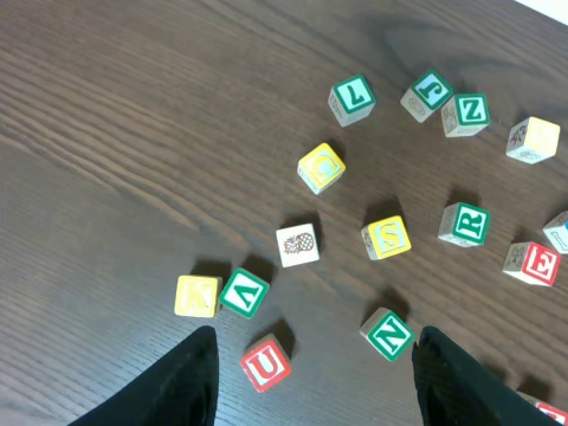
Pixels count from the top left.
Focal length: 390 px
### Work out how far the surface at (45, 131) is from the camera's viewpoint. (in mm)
356 mm

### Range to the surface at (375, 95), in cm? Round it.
36 cm

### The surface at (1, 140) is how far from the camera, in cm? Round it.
35 cm

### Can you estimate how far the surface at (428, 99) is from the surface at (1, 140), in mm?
377 mm

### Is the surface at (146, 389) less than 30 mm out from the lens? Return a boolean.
false

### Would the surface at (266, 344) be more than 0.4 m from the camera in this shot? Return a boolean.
false

